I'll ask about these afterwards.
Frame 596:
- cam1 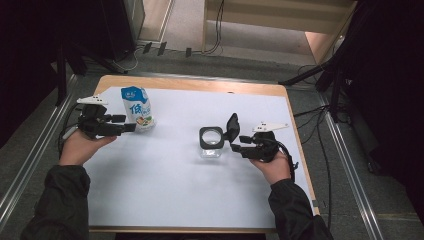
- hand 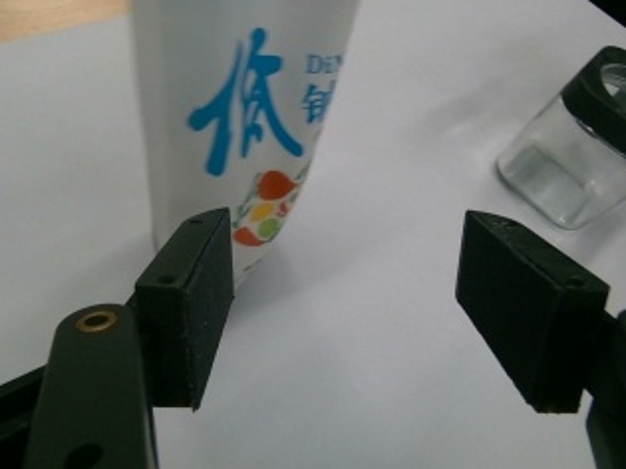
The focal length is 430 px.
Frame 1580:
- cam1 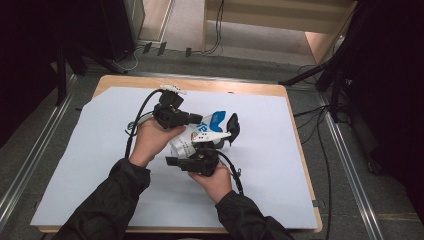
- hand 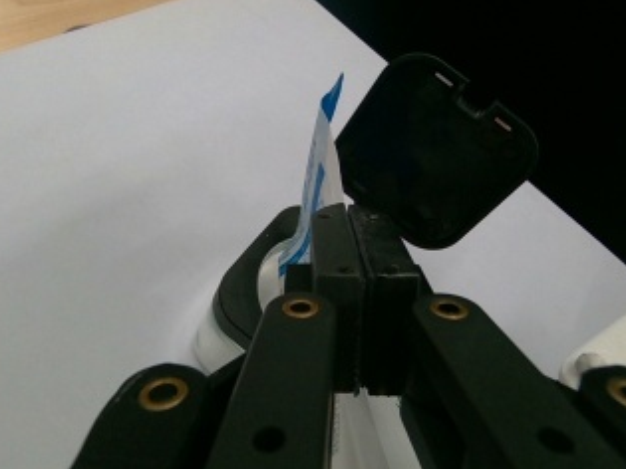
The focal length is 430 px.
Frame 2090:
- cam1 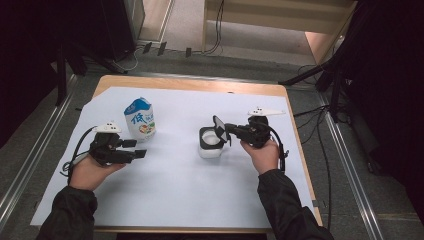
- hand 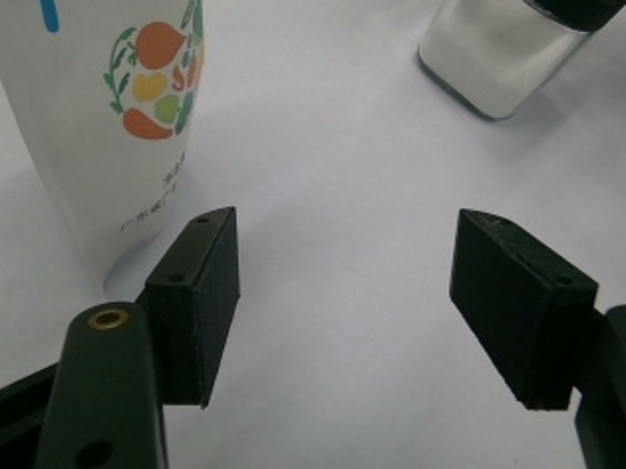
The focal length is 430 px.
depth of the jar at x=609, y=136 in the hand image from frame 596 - 236 millimeters
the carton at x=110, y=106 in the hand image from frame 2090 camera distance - 109 millimeters
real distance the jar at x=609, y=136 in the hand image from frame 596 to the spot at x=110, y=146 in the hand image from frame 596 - 271 millimeters
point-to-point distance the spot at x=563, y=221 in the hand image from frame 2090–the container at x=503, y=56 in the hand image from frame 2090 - 93 millimeters
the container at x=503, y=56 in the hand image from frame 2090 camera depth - 225 millimeters
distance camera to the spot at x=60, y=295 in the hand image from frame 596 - 182 millimeters
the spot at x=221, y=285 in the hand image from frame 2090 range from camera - 91 millimeters
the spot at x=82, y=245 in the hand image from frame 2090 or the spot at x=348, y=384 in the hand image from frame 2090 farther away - the spot at x=348, y=384 in the hand image from frame 2090
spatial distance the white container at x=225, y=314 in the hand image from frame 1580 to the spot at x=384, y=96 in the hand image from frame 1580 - 112 millimeters
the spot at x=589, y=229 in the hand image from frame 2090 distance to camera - 235 millimeters
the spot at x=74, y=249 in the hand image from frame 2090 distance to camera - 153 millimeters
